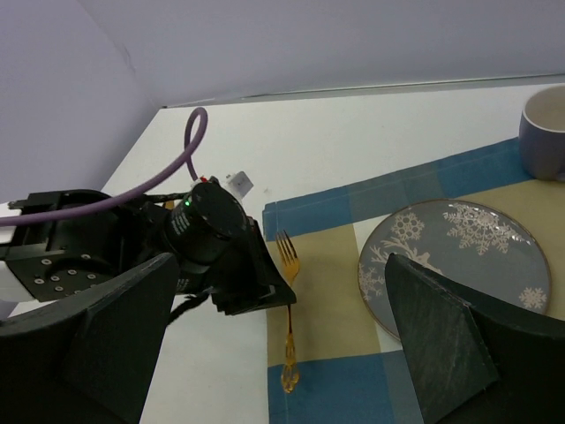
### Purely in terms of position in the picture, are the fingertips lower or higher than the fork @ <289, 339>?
higher

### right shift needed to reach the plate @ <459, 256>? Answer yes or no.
yes

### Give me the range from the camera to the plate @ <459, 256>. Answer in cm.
43.8 centimetres

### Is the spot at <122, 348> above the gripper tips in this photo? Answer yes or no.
no

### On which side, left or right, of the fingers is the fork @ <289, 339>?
right

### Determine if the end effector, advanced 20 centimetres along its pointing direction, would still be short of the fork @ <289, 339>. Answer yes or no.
no

